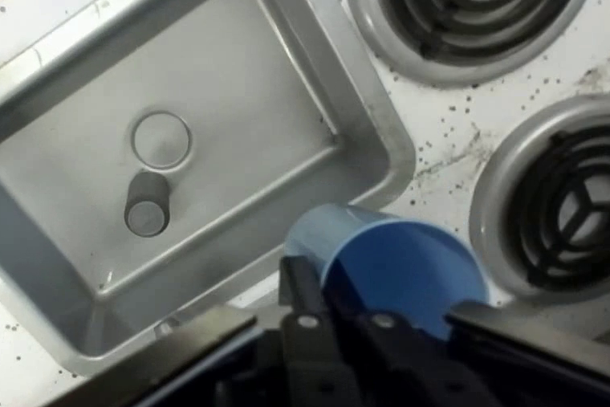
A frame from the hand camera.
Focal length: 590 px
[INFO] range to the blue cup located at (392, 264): 0.196m
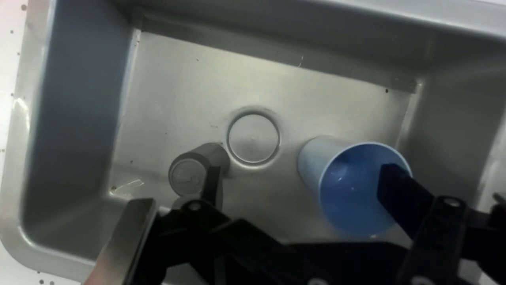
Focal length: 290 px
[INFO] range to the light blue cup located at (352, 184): 0.201m
